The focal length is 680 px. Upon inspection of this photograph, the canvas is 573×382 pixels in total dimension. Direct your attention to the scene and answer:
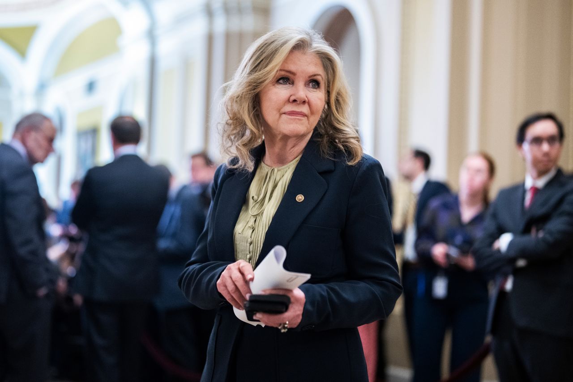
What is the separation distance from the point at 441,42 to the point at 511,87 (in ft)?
2.69

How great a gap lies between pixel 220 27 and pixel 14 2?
948cm

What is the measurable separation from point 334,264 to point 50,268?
2.71 metres

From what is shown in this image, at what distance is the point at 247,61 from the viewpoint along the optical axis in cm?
180

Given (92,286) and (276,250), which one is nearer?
(276,250)

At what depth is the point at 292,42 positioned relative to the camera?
1.73m

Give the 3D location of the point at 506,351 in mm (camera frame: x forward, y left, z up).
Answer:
(3465, -1116, -814)

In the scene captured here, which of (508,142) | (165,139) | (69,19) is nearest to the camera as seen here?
(508,142)

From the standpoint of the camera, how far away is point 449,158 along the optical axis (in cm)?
558

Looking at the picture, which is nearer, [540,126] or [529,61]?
[540,126]

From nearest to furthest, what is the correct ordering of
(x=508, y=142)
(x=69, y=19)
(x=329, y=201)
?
(x=329, y=201) < (x=508, y=142) < (x=69, y=19)

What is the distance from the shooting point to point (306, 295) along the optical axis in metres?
1.54

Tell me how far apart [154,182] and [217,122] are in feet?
8.18

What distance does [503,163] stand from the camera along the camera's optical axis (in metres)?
5.22

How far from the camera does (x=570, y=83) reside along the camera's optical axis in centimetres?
466

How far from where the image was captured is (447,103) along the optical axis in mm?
5566

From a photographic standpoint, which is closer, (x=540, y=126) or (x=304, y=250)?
(x=304, y=250)

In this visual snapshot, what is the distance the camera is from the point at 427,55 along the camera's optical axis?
6.02m

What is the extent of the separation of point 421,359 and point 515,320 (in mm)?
1122

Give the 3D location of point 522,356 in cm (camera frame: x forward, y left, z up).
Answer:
(334, -115, -81)

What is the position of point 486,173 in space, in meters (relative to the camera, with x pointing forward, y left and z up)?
(4.40, -1.29, 0.11)

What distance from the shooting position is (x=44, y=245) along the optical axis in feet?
13.0

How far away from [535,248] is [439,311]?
116 cm
